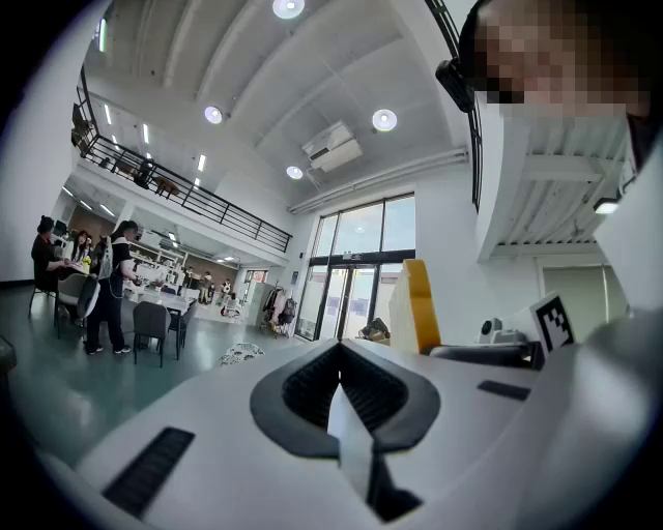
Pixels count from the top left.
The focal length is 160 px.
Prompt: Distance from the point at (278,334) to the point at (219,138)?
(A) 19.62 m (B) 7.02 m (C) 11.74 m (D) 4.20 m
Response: (B)

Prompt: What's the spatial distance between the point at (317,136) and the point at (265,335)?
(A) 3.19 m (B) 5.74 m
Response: (B)

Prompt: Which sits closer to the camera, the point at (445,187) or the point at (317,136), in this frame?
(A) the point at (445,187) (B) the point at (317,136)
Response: (A)

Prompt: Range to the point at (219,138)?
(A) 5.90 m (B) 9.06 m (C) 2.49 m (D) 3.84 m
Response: (D)

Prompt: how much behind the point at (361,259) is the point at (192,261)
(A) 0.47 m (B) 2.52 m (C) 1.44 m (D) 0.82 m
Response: (B)

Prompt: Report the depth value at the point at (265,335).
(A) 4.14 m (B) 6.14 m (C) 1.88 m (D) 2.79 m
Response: (A)

